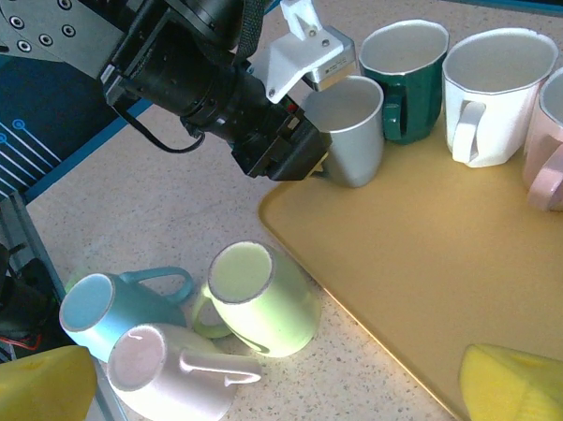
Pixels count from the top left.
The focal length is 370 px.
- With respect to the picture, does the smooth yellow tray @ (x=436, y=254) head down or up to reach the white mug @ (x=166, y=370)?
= down
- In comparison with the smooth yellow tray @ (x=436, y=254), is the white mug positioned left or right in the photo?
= left
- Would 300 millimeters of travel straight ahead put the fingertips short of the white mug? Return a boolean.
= false
